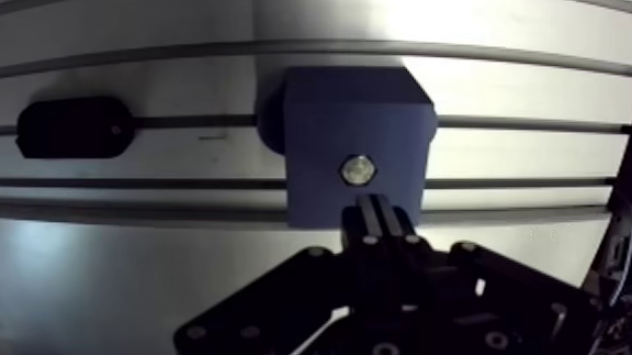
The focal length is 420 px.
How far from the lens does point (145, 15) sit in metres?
0.240

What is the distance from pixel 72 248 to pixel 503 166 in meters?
0.365

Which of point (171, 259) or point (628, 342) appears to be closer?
point (171, 259)

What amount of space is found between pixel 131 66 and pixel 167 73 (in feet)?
0.088

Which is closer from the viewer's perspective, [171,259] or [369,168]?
[369,168]

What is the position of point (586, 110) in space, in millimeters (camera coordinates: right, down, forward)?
(209, -50, 273)

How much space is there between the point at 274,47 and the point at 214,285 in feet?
0.663

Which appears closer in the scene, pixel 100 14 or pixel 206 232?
pixel 100 14

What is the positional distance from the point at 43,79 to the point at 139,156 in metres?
0.097

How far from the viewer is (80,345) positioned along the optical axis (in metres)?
0.402

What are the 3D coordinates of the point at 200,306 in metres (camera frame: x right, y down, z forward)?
(-0.103, 0.116, 0.356)

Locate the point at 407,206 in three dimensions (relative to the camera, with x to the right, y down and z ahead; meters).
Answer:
(0.050, 0.016, 0.229)

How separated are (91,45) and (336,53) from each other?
0.166 meters

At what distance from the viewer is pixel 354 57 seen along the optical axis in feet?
0.846

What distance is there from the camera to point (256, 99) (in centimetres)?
27.1

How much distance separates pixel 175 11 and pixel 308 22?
85 millimetres

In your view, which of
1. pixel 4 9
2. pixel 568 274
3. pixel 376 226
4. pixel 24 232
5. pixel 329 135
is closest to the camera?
pixel 376 226

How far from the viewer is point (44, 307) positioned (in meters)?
0.370

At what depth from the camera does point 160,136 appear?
0.284m

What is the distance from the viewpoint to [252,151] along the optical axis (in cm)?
29.1

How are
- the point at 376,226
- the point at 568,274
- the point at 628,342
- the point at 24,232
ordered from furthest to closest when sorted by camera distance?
the point at 628,342, the point at 568,274, the point at 24,232, the point at 376,226

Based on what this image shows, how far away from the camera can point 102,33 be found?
9.60 inches

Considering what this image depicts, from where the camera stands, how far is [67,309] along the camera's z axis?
0.369 meters
